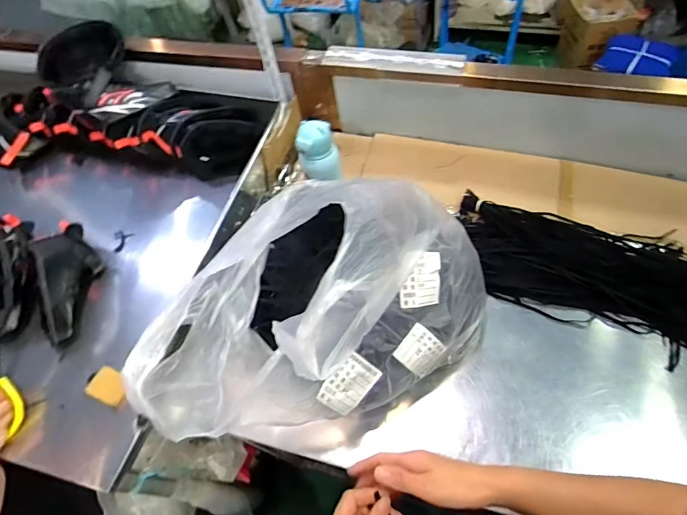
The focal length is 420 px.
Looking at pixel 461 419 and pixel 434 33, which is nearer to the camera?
pixel 461 419

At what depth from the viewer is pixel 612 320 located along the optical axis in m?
0.70

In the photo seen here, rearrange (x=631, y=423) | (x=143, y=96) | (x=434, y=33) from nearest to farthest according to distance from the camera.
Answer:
1. (x=631, y=423)
2. (x=143, y=96)
3. (x=434, y=33)

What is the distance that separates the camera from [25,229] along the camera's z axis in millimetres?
900

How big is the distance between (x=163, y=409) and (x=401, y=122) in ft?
2.60

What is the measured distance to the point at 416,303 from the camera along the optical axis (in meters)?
0.60

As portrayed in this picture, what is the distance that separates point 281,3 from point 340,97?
3.584 ft

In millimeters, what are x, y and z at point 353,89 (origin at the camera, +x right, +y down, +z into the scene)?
(26, -381, 951)

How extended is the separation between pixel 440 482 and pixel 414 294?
9.91 inches

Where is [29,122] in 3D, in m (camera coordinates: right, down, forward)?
(-0.757, -0.329, 1.084)

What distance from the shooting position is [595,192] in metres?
1.00

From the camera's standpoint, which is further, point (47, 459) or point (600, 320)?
point (47, 459)

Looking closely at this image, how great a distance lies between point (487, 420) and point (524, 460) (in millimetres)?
74

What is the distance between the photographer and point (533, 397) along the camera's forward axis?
651 mm

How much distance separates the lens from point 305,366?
1.510 feet

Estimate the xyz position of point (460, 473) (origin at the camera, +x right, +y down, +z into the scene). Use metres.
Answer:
(0.121, 0.221, 0.419)

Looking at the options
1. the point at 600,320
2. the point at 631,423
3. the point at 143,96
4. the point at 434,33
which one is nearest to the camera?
the point at 631,423

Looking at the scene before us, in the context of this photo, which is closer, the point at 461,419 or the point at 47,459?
the point at 461,419

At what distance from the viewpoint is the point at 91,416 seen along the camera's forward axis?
829mm

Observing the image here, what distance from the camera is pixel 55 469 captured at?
2.555 ft

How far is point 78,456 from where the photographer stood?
31.71 inches

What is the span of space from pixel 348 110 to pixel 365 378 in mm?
669

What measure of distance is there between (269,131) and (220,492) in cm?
89.1
